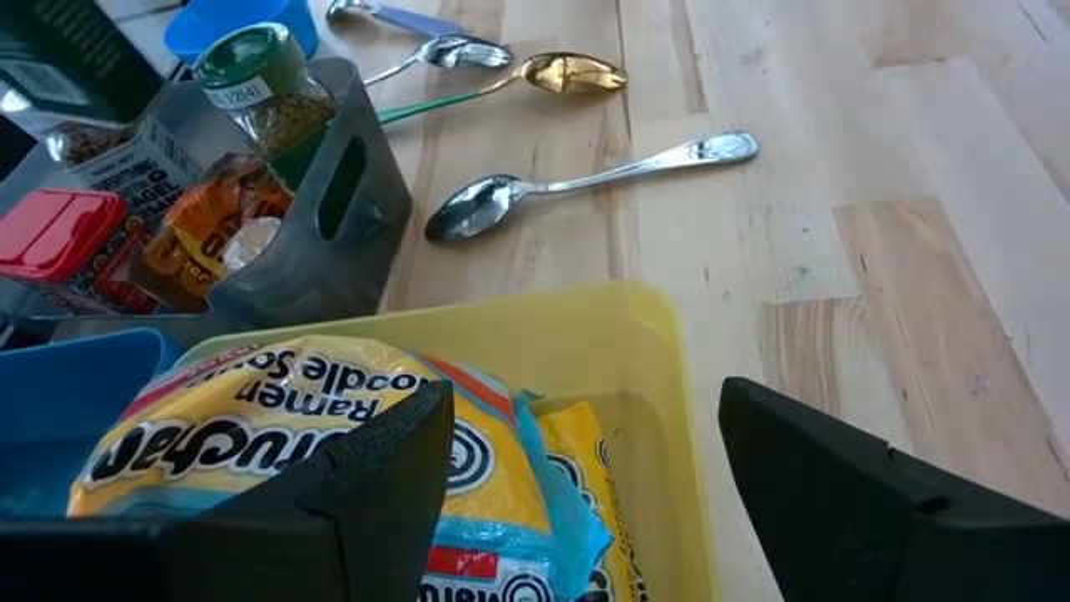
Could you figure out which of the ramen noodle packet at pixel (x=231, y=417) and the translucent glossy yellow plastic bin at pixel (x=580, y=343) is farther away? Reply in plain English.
Farther: the translucent glossy yellow plastic bin

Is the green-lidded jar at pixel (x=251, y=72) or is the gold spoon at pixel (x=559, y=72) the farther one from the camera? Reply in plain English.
It would be the gold spoon.

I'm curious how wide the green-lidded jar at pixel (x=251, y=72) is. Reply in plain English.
I'd say 3.9 centimetres.

